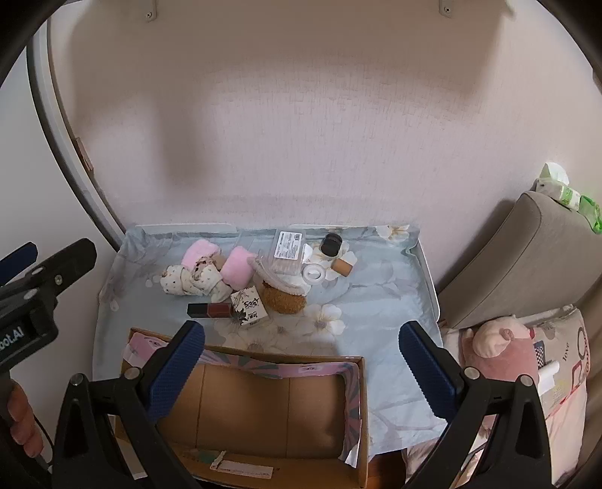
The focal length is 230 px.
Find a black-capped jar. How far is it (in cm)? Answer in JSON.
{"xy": [331, 243], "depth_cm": 44.4}
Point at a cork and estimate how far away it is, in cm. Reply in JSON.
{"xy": [342, 266], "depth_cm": 42.7}
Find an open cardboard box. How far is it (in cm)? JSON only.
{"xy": [271, 406], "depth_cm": 28.6}
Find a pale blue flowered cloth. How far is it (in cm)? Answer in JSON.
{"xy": [376, 301], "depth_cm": 39.6}
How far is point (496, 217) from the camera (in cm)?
41.1
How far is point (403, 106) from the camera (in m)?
0.26
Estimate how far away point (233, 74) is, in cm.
22.7
